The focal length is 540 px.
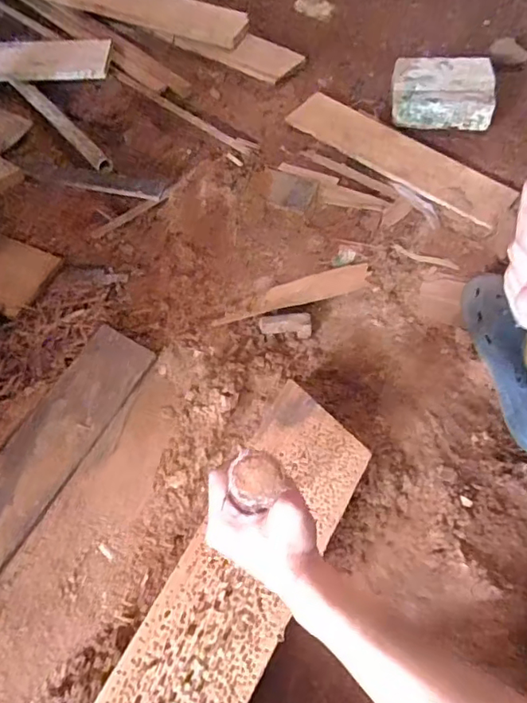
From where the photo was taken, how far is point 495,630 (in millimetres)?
573

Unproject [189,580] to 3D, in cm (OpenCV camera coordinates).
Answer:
(-7.3, 22.7, 54.7)

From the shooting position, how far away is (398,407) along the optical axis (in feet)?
2.294

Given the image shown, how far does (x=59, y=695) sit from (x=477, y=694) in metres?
0.425

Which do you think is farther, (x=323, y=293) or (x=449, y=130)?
(x=449, y=130)

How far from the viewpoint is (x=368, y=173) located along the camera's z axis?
917mm

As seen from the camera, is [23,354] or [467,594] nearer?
[467,594]

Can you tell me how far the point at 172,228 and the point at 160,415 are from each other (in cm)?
32.7

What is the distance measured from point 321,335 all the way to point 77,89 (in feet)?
2.149

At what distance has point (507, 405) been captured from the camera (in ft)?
2.348

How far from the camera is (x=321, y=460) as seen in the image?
0.602 m

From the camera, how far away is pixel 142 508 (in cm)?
64.0

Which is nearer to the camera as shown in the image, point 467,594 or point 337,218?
point 467,594

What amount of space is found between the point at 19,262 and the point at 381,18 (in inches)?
42.44

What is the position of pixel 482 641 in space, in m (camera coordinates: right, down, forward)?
(0.232, 0.305, 0.572)

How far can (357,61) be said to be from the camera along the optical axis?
1.121 meters

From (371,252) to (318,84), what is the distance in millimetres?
419

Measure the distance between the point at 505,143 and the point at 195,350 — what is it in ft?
2.255

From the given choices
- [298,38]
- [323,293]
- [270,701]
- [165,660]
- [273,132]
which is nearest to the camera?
[165,660]

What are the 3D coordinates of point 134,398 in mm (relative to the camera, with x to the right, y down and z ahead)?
(-159, 57, 682)

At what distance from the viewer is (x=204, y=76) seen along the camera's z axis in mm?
1029

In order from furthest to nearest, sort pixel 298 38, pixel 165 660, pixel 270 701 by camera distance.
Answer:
1. pixel 298 38
2. pixel 270 701
3. pixel 165 660

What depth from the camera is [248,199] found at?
0.889 meters
